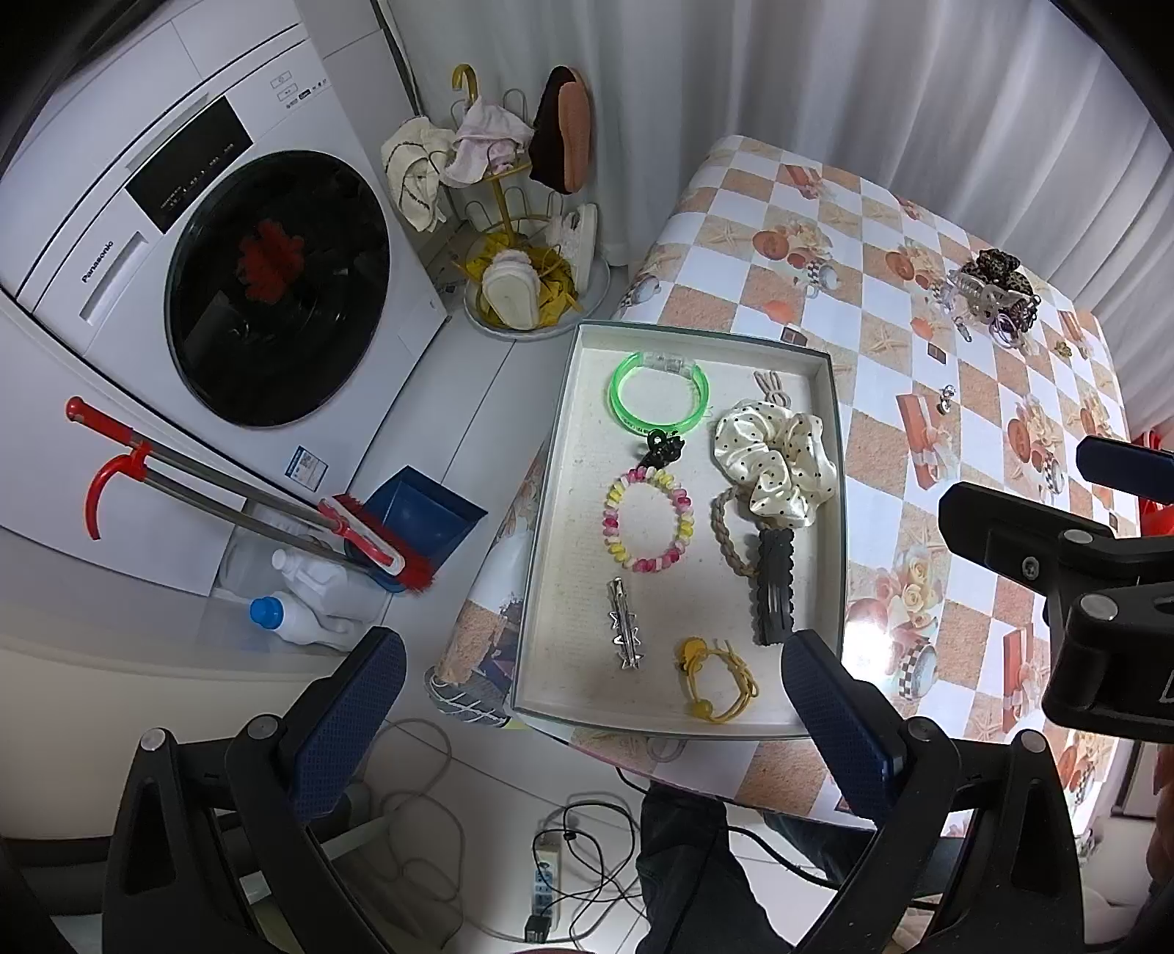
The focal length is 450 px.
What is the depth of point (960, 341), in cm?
36.2
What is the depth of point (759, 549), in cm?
29.7
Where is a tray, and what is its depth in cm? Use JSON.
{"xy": [822, 514], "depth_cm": 31.0}
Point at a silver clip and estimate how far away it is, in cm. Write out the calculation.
Location: (624, 624)
Edges: (615, 578), (630, 668)
Size in the image = sqrt((630 - 615)**2 + (668 - 578)**2) = 91 px
Actual size ~ 6.3 cm
Distance from the camera = focal length * actual size / size in the image = 450 * 6.3 / 91 = 31.2 cm
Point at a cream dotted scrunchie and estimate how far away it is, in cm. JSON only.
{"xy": [778, 456], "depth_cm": 29.5}
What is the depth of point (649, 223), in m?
0.917
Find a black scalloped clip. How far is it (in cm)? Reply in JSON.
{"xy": [775, 588], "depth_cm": 29.0}
